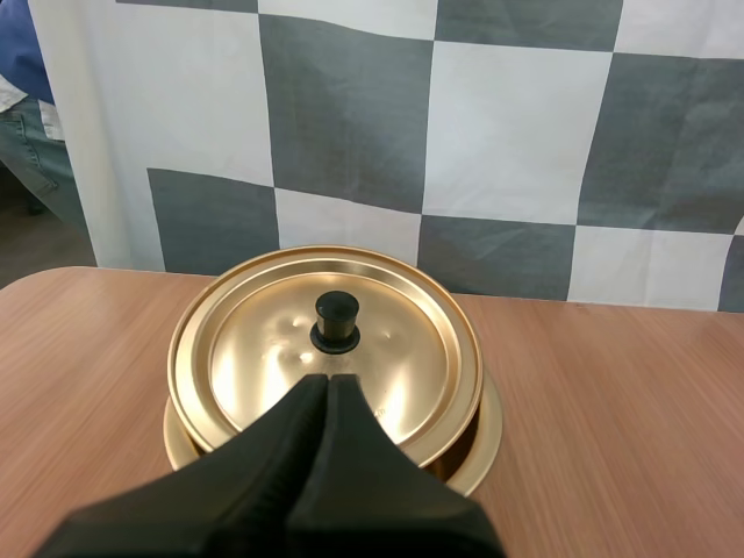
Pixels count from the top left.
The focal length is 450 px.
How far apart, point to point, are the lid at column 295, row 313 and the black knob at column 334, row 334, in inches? Approx. 1.7 inches.
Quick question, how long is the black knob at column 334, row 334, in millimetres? Approx. 33 millimetres.
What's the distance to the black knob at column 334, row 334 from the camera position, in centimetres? Approx. 23.8 centimetres.
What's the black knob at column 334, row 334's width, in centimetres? Approx. 2.0 centimetres.
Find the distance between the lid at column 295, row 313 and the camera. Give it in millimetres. Approx. 270 millimetres.
